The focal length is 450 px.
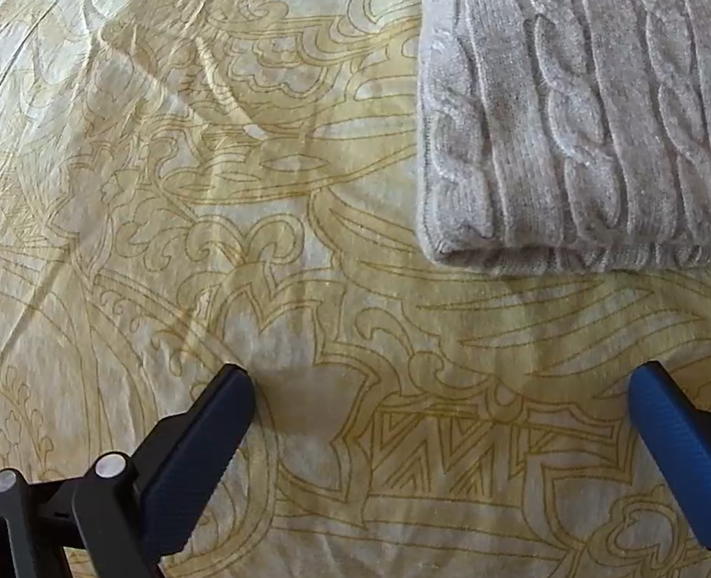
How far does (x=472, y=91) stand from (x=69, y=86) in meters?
0.203

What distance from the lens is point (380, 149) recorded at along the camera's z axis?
13.6 cm

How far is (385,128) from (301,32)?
0.065 metres

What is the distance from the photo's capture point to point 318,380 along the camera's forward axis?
0.121 meters

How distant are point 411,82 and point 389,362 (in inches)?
3.60

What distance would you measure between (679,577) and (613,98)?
0.135 m

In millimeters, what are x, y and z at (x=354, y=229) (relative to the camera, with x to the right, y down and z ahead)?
(0, -17, 130)

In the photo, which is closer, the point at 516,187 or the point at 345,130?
the point at 516,187

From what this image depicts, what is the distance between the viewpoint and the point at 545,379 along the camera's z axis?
109 millimetres

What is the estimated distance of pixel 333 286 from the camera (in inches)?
5.00

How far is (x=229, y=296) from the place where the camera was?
0.132 metres

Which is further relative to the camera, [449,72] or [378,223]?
[378,223]

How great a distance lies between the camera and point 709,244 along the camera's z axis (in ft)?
0.286

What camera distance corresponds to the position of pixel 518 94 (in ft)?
0.307

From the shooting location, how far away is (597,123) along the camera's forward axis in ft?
0.283

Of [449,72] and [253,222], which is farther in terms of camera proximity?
[253,222]

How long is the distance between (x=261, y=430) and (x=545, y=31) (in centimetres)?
12.8

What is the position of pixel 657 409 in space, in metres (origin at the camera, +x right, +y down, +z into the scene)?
(0.069, 0.031, 0.086)

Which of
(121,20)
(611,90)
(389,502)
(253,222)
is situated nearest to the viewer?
(611,90)

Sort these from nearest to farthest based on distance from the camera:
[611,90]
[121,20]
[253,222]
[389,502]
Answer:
[611,90], [389,502], [253,222], [121,20]

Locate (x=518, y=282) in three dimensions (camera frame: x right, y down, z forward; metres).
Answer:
(0.044, -0.001, 0.117)

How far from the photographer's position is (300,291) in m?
0.129
